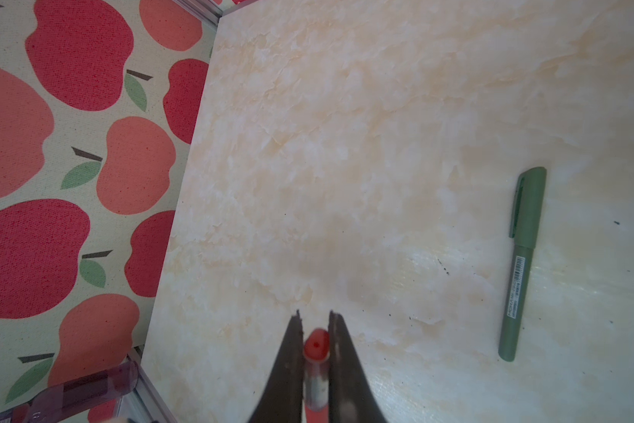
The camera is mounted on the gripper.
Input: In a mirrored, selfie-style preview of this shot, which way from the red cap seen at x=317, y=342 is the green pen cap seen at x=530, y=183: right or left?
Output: left
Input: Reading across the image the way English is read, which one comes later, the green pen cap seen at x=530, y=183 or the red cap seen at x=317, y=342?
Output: the green pen cap
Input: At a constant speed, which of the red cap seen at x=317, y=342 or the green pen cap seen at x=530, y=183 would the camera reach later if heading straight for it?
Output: the green pen cap
